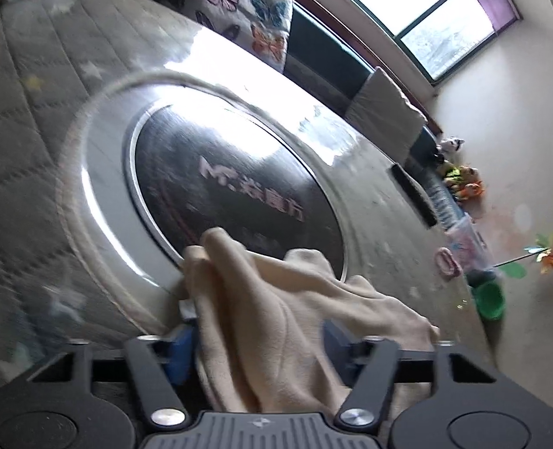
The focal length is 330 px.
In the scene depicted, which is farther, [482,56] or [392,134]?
[482,56]

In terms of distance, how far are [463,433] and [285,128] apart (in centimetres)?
40.0

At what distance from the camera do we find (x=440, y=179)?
229.4 centimetres

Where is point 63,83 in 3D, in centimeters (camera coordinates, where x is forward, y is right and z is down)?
(19.4, -16.3, -11.3)

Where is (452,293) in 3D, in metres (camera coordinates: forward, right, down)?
(0.539, 0.335, 0.124)

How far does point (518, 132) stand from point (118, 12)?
108.04 inches

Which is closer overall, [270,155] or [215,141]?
[215,141]

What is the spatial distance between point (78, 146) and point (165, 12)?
359 millimetres

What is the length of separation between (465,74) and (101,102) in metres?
3.398

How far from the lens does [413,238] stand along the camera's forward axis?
1.707 feet

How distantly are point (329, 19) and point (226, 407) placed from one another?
95.88 inches

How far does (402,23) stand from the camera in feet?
7.740

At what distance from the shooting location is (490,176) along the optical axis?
6.926 ft

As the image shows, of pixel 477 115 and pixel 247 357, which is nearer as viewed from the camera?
pixel 247 357

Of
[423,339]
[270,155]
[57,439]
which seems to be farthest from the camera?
[270,155]

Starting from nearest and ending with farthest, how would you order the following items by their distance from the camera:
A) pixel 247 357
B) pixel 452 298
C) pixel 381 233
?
pixel 247 357 → pixel 381 233 → pixel 452 298

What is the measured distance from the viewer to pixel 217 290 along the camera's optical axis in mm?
153

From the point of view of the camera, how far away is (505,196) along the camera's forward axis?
77.27 inches

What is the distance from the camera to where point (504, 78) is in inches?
85.28

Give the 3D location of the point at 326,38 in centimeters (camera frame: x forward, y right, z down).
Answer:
(168.0, 30.1, -110.6)

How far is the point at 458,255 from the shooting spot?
185.4 cm

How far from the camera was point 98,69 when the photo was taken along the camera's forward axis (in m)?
0.230

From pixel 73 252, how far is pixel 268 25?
1583mm
